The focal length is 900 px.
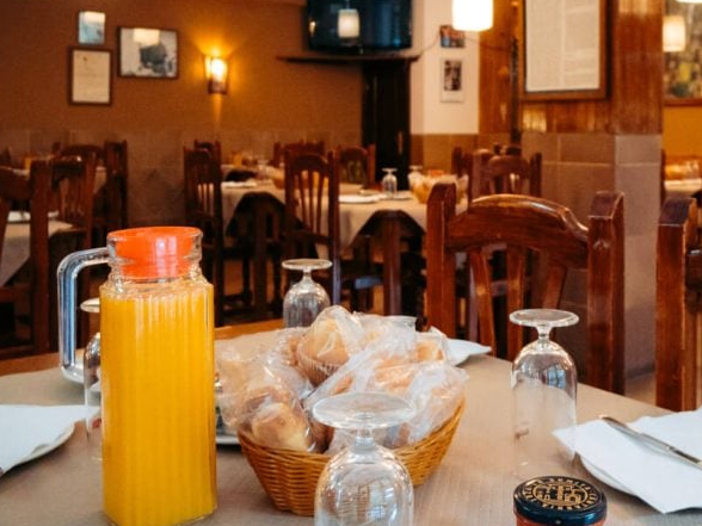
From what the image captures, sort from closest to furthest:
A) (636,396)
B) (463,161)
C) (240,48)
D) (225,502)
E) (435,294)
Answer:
1. (225,502)
2. (435,294)
3. (636,396)
4. (463,161)
5. (240,48)

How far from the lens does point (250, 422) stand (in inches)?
34.9

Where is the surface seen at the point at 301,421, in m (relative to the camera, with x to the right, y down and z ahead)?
(-0.05, 0.15, 0.86)

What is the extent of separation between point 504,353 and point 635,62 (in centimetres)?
162

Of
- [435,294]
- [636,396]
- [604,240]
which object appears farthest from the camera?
[636,396]

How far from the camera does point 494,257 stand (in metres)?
4.13

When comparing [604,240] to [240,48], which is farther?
[240,48]

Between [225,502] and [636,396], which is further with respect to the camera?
[636,396]

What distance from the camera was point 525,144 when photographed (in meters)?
4.52

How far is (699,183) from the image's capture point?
6127 mm

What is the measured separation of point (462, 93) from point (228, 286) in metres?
4.07

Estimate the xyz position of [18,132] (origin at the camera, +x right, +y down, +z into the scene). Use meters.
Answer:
(-2.95, -1.16, 8.50)

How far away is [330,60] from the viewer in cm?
998

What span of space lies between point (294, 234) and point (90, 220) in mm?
1242

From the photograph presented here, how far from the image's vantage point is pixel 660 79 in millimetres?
4120

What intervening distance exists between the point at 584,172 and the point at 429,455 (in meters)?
3.44

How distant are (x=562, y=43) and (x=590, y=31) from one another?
18 centimetres

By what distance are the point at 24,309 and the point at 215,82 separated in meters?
6.56

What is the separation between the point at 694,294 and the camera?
1388mm

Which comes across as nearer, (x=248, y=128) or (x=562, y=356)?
(x=562, y=356)

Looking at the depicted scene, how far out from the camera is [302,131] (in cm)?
1007

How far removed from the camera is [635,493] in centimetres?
87

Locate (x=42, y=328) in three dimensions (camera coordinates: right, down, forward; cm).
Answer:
(-82, 18, 254)
